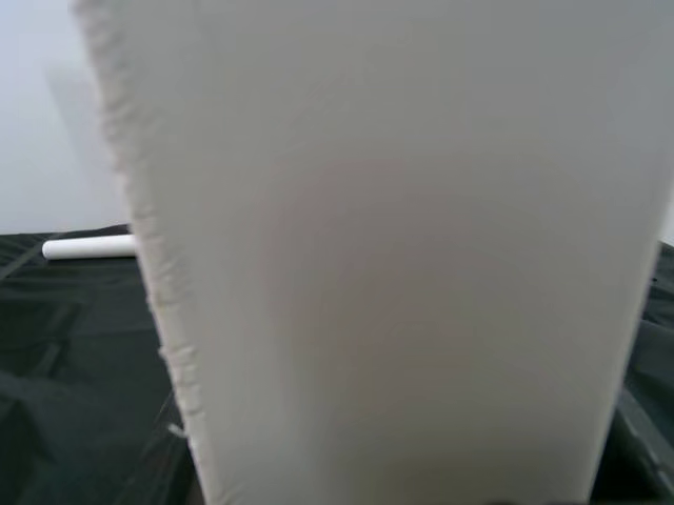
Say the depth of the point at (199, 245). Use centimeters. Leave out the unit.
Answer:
5.1
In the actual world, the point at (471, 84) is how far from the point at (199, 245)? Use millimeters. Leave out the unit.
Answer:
36
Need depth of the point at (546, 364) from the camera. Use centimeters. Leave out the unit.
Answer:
5.7
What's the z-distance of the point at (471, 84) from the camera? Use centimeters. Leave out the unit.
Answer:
4.4
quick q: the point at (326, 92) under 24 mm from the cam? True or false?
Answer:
False
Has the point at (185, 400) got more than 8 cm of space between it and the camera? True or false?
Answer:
False
